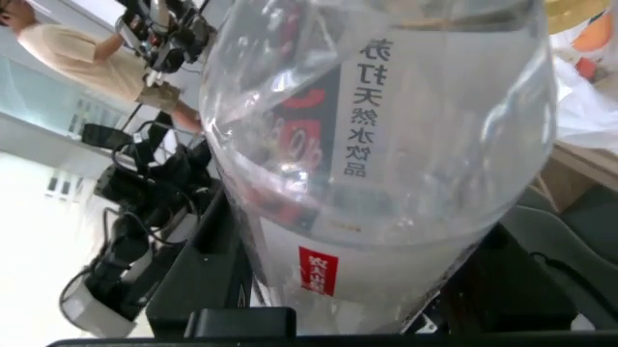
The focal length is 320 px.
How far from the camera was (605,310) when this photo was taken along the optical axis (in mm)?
789

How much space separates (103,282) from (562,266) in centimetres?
110.2

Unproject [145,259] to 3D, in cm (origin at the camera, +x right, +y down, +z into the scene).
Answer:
(-26.0, 14.0, 49.5)

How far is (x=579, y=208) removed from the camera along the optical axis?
2.914 feet

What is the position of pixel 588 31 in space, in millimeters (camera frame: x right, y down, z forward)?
(285, -143, 317)

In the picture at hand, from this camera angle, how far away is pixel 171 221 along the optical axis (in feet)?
1.646

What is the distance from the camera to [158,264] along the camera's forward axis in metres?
0.498

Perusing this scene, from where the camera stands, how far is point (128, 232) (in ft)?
1.557

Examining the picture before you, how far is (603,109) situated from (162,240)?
60.2 cm

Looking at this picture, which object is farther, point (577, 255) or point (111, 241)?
point (577, 255)

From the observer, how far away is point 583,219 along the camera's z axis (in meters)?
0.876

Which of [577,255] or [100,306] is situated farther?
[577,255]

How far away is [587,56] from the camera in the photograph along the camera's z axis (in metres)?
0.331

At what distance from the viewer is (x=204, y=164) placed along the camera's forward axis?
1.676 ft

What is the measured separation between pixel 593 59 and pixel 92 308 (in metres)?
0.730

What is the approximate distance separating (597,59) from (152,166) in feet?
1.933

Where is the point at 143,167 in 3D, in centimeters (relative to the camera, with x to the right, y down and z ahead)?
(-25.2, -0.7, 47.5)

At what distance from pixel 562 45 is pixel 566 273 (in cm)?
81.1

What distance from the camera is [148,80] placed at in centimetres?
143.9

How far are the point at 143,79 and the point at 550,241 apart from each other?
1690 millimetres
